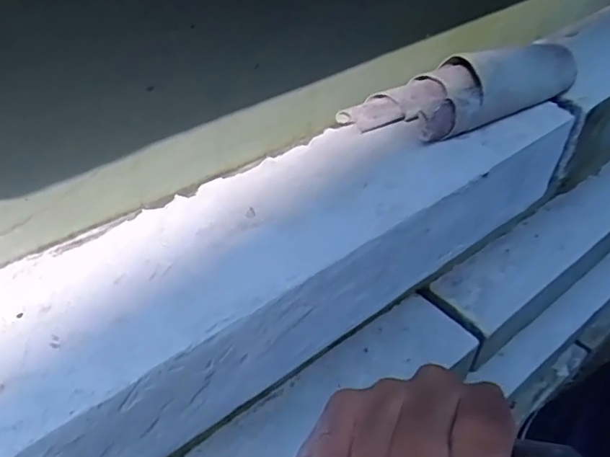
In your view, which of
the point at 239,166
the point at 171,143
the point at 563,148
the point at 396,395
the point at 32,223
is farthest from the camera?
the point at 563,148

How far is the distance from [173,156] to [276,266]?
8.4cm

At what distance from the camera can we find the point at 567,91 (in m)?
0.411

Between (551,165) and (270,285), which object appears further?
(551,165)

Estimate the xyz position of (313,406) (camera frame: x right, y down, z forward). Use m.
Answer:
(0.008, 0.166, 0.540)

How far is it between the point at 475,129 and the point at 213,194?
17.7 centimetres

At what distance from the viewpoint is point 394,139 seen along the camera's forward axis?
0.376 metres

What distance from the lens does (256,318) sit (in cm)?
27.6

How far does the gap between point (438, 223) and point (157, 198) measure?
0.167 m

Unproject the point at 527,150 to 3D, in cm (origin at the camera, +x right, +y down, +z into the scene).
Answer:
(14.6, -5.1, 37.8)

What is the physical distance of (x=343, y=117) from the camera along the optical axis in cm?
37.1

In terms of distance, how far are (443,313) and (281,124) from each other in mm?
346

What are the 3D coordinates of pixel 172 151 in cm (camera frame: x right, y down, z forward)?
(-7.1, -4.1, 31.0)

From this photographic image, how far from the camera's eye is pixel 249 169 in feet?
1.141

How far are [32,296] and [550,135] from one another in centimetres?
33.3

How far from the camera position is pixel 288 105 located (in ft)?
1.130

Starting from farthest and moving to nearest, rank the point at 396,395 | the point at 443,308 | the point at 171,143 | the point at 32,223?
the point at 443,308, the point at 171,143, the point at 32,223, the point at 396,395

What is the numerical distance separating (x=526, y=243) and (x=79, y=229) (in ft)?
1.824

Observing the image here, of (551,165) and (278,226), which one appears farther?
(551,165)

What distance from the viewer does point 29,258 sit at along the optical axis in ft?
0.938

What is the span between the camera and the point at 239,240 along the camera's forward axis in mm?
304

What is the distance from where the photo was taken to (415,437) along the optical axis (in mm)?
206
